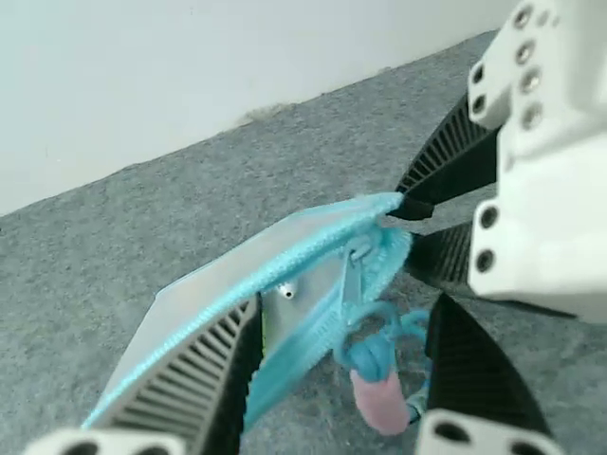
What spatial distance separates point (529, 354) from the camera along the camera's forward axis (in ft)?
0.736

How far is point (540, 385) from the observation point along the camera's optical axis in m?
0.216

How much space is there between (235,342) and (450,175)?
9.2 cm

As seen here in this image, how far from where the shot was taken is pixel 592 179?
7.7 centimetres

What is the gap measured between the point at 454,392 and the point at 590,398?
0.586ft

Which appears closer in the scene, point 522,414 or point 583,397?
point 522,414

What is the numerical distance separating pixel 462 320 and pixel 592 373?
160 mm

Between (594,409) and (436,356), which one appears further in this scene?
(594,409)

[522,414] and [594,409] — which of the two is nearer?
[522,414]

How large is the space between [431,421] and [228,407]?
3.9 cm

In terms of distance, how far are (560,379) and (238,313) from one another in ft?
0.613

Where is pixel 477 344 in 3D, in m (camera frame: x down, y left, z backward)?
(0.027, -0.041, -0.098)

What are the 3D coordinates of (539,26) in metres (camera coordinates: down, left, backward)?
(-0.047, -0.058, -0.103)

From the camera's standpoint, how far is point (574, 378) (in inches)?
8.45

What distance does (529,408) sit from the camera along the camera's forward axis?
7.8cm

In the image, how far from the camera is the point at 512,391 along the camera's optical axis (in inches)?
3.23

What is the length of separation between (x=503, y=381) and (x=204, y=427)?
0.188ft

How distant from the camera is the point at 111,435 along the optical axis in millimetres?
72

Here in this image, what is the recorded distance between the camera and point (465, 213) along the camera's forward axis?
11.38 inches

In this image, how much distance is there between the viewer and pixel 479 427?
72mm

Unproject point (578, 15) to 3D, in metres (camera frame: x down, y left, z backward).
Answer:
(-0.044, -0.059, -0.090)
